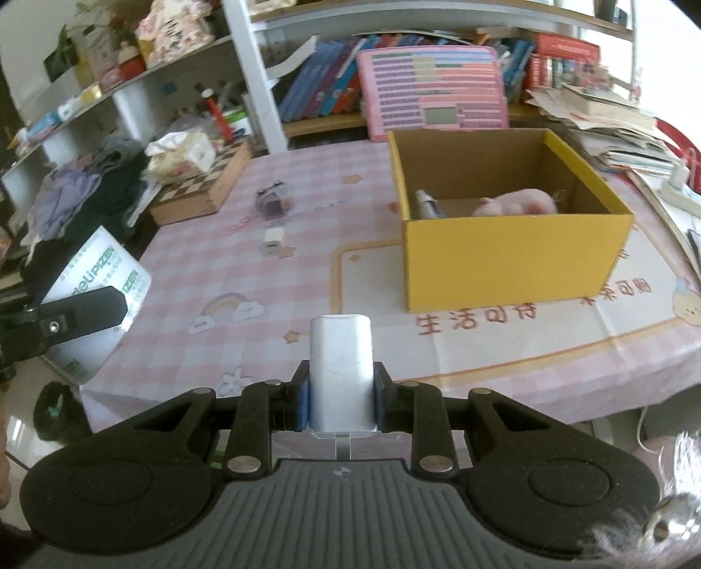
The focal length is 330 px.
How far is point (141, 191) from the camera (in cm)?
59.4
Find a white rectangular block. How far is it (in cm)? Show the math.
Pixel: (341, 368)
Opposite edges: (310, 375), (373, 374)
Size in the image = √((373 - 310)² + (375 - 374)²) = 63 px
Physical size ≈ 2.3 cm
Distance from the camera = focal length × physical size / size in the image = 330 × 2.3 / 63 = 12.0 cm
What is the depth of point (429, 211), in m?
0.40
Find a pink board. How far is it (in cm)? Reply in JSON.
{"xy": [434, 92], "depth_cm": 59.2}
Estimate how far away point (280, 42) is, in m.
0.72
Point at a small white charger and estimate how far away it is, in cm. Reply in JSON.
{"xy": [274, 239], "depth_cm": 43.3}
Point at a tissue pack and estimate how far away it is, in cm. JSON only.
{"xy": [182, 156], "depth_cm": 54.5}
